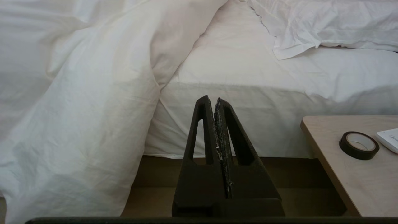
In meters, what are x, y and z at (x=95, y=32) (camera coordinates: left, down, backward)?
(0.228, -0.177, -0.432)

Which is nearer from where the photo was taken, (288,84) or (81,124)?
(81,124)

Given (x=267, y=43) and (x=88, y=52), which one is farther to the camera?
(x=267, y=43)

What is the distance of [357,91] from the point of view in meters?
0.481

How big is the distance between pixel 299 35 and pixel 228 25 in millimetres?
305

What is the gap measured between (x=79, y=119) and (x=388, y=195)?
1.825 feet

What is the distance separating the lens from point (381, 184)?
341mm

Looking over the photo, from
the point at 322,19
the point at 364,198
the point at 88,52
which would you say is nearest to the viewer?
the point at 364,198

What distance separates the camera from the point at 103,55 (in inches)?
16.27

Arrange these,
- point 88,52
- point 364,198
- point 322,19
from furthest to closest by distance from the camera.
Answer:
point 322,19 → point 88,52 → point 364,198

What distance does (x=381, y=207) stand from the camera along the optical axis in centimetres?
31.3

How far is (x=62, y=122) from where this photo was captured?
1.231 ft

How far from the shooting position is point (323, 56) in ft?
1.758

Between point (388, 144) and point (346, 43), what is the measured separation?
314 millimetres

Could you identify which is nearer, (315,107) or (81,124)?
(81,124)

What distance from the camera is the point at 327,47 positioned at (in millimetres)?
570

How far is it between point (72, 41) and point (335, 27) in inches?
25.25

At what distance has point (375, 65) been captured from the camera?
1.680 ft

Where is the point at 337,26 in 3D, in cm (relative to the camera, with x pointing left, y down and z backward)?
(-36.3, -23.2, -52.6)

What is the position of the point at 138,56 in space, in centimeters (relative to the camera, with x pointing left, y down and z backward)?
(13.5, -12.3, -43.2)

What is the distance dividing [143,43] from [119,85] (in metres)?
0.118

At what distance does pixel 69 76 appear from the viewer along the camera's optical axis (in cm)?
38.7
